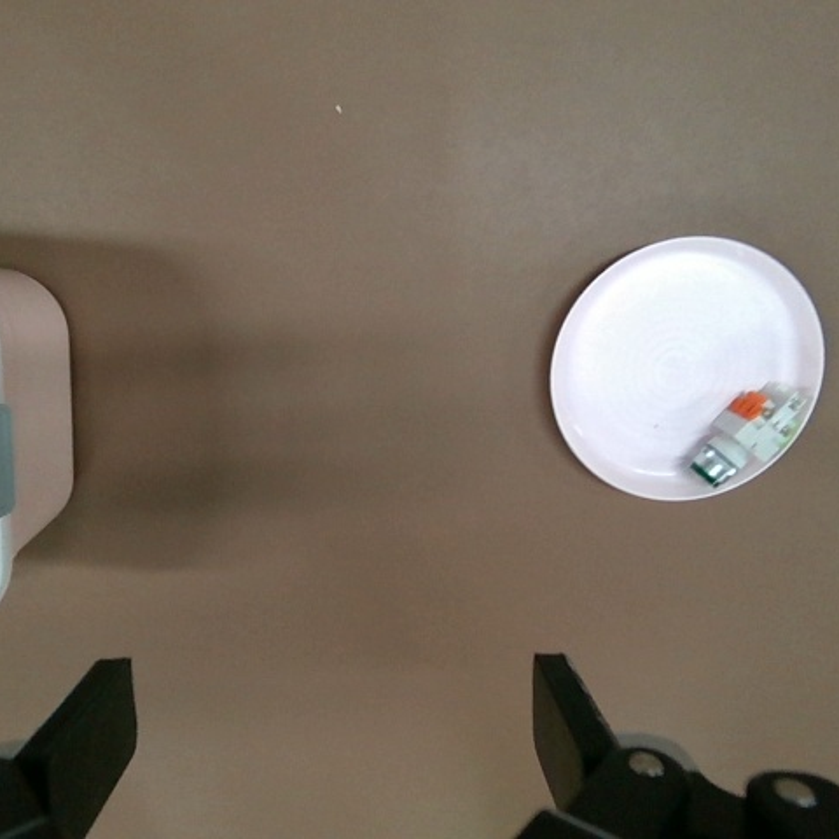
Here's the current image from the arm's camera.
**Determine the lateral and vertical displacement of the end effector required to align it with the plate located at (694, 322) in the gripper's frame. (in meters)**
right: 0.237 m, up: 0.093 m

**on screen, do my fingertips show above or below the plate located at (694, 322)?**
below

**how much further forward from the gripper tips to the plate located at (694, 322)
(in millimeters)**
320 mm

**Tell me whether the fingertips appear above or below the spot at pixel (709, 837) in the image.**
above

